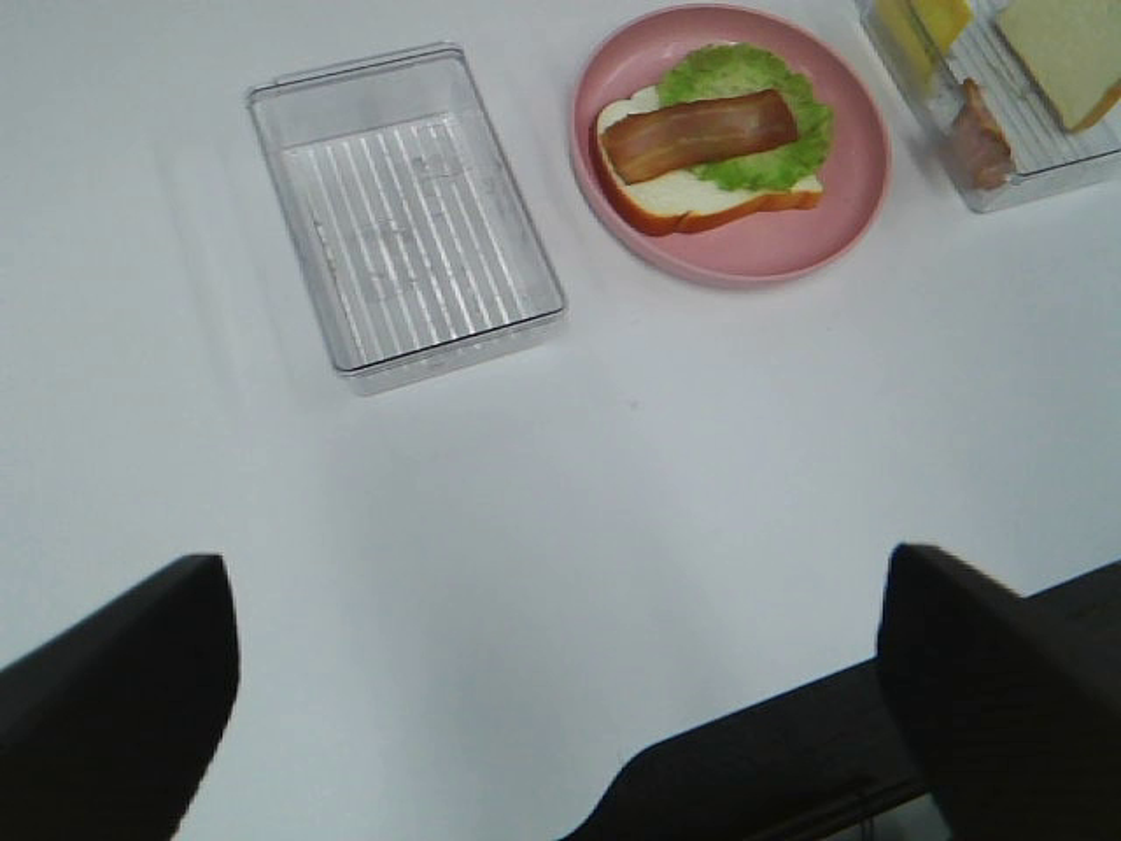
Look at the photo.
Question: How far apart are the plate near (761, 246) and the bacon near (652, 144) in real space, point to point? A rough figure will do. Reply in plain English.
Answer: The vector from the plate near (761, 246) to the bacon near (652, 144) has a length of 95 mm.

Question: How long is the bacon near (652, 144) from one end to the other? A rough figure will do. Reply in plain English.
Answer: At its longest, the bacon near (652, 144) measures roughly 125 mm.

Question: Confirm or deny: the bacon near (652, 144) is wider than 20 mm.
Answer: Yep

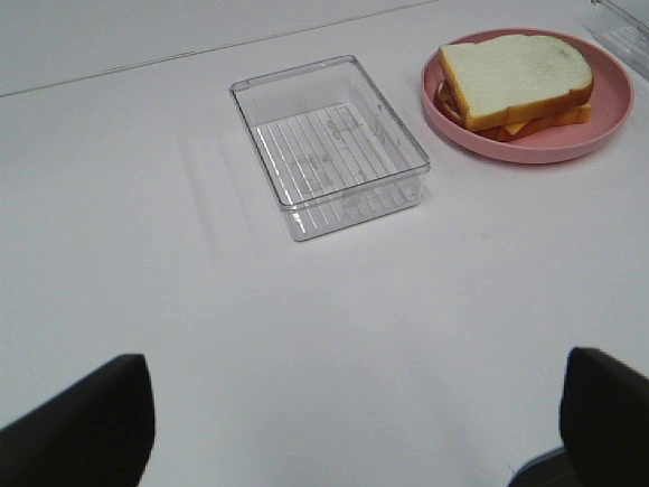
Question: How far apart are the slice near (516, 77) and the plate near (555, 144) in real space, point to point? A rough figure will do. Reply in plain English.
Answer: The vector from the slice near (516, 77) to the plate near (555, 144) has a length of 75 mm.

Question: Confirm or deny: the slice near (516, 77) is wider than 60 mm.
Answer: Yep

